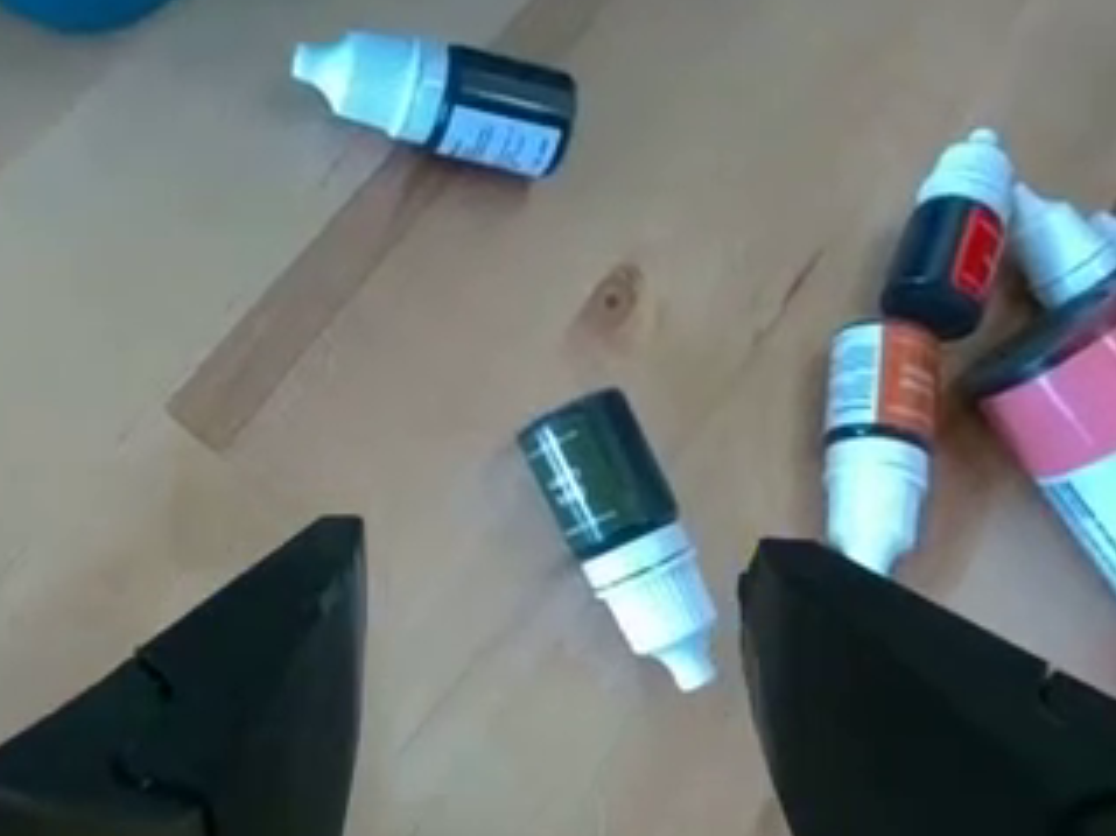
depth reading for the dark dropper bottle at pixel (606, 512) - 17.7 cm
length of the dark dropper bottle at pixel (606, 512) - 5.0 cm
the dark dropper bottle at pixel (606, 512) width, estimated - 1.7 cm
